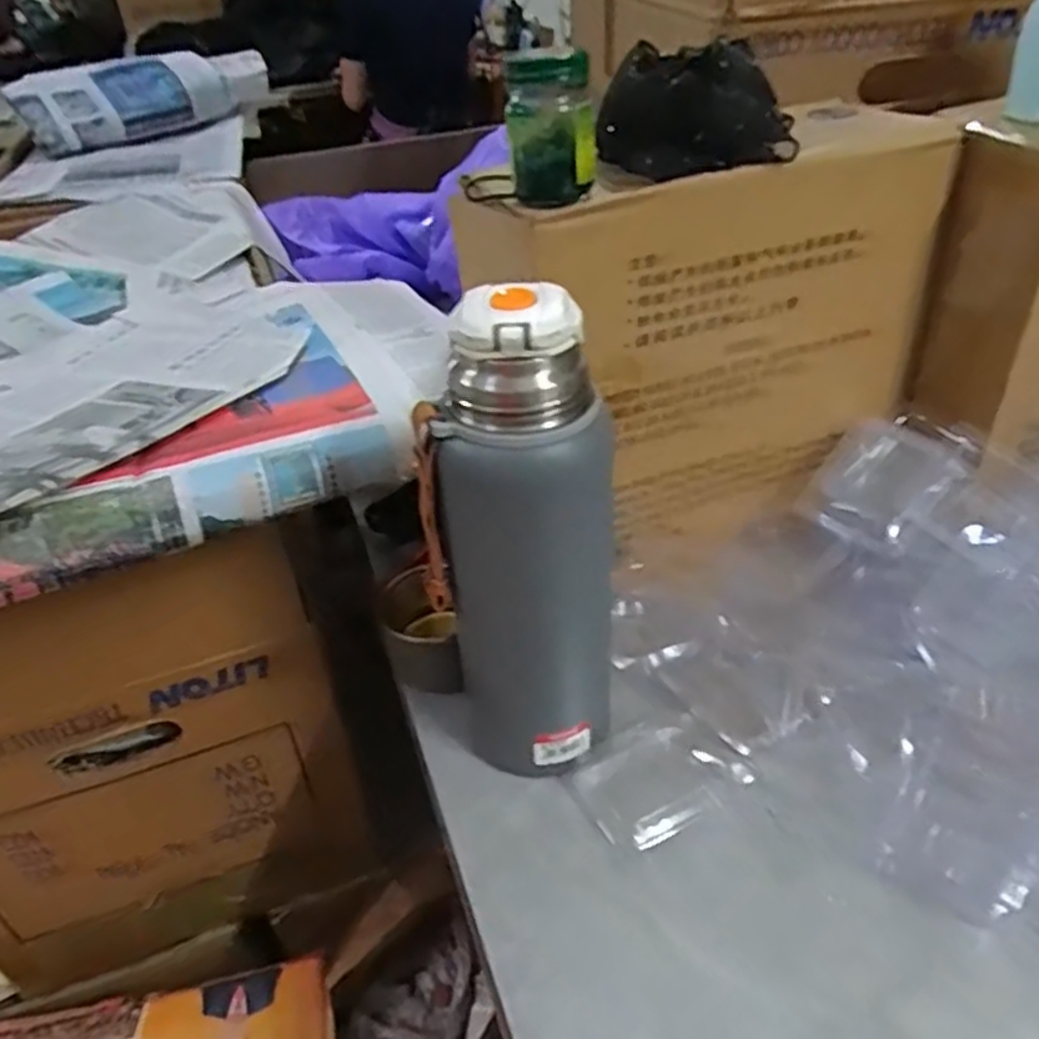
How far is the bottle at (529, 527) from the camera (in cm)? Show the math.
Opposite edges: (516, 281), (516, 774)
Real span ≈ 24.0 cm
Span in pixels = 774 - 281 = 493 px
Focal length ≈ 830 px
Depth = focal length * real span / span in pixels = 830 * 24.0 / 493 = 40.4 cm
